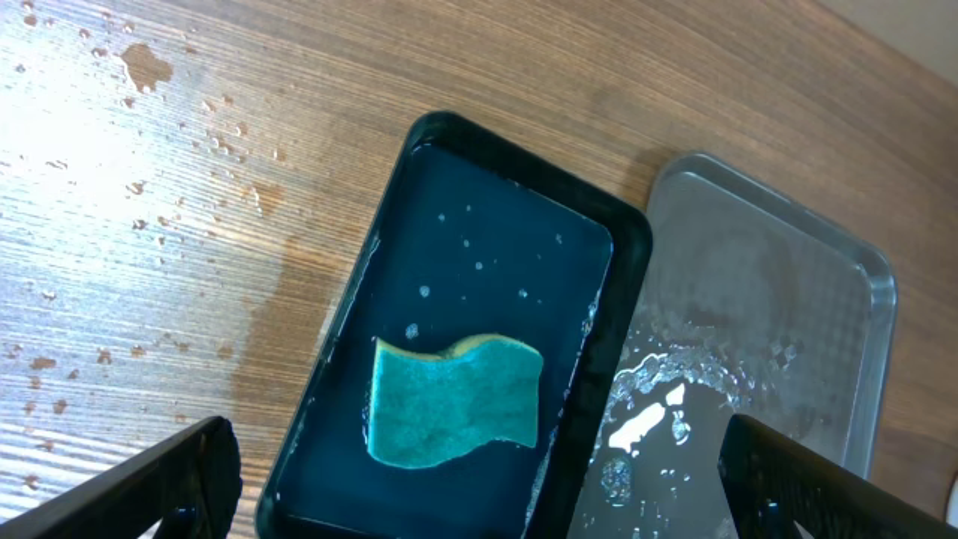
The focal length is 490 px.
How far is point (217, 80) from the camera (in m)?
0.294
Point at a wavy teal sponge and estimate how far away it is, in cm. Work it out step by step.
Position in the image: (448, 397)
Edge pixels: (369, 404), (538, 399)
Span in pixels = √((538 − 369)² + (404 − 399)²) = 169 px
Real span ≈ 10.7 cm
Distance = focal length × real span ÷ span in pixels = 490 × 10.7 ÷ 169 = 31.0 cm
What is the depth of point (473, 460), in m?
0.329
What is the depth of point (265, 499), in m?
0.283
